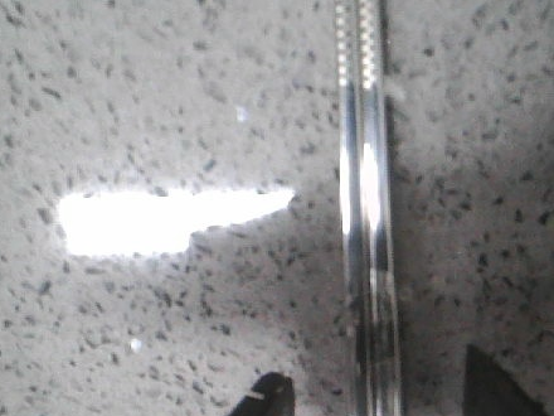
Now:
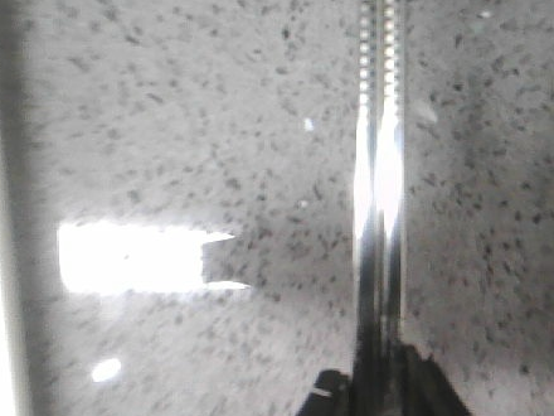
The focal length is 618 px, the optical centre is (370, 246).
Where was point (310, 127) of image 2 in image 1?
[244, 117]
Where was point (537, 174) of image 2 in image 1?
[540, 160]
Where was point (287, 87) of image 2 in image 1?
[210, 67]
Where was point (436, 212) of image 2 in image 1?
[413, 217]
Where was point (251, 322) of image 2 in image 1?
[197, 357]
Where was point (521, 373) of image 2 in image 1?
hidden
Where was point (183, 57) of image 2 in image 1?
[78, 37]
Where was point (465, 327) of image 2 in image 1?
[458, 355]
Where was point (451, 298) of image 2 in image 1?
[438, 320]
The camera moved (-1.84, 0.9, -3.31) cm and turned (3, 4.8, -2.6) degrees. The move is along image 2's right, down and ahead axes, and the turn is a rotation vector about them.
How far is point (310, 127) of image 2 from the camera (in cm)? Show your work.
In image 1: (244, 117)
Lens distortion: small
Corrected for the turn = (244, 117) rotated by (-3, -4.8, 2.6) degrees = (196, 141)
Parallax in x = 196 - 310 = -114 px
Pixels from centre = 196 - 370 = -174 px
Depth = (focal length * move right - pixels from centre * move ahead) / parallax = (618 * (-1.84) - (-174) * (-3.31)) / (-114) = (-1137.12 - 575.94) / (-114) = -1713.06 / (-114) = 15.0 cm
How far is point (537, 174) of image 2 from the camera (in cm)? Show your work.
In image 1: (540, 160)
Lens distortion: small
Corrected for the turn = (540, 160) rotated by (-3, -4.8, 2.6) degrees = (488, 201)
Parallax in x = 488 - 537 = -49 px
Pixels from centre = 488 - 370 = 118 px
Depth = (focal length * move right - pixels from centre * move ahead) / parallax = (618 * (-1.84) - 118 * (-3.31)) / (-49) = (-1137.12 - (-390.58)) / (-49) = -746.54 / (-49) = 15.2 cm
